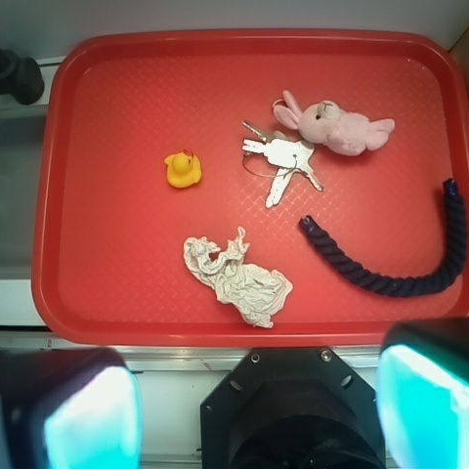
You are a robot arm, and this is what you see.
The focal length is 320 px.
Question: Does the red tray seen at [92, 293] need a bigger clear spot on the shelf than the yellow duck before the robot sets it down?
Answer: yes

Question: Which of the red tray seen at [92, 293] or the yellow duck would be the wrong answer to 'which is bigger in real life?'
Answer: the yellow duck

Question: Would a robot that believes the pink plush toy is further right than the yellow duck in this view be mistaken?
Answer: no

Question: Which way should the pink plush toy be pushed to move it toward the middle of the photo, left or right?
Answer: left

